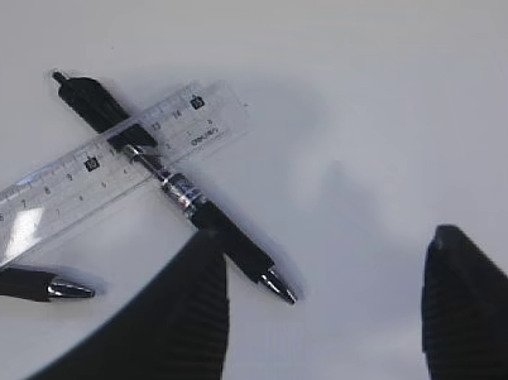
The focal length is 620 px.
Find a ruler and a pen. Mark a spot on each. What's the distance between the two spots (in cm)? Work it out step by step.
Ruler: pixel (190, 124), depth ≈ 26.6 cm
Pen: pixel (86, 95), depth ≈ 27.0 cm
Difference in the image plane ≈ 4.7 cm
Depth difference = 27.0 − 26.6 = 0.4 cm
Straight-line distance = √(difference in the image plane² + depth difference²) = √(4.7² + 0.4²) = 4.7 cm
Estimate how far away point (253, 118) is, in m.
0.28
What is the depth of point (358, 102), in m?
0.28
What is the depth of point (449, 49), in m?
0.29
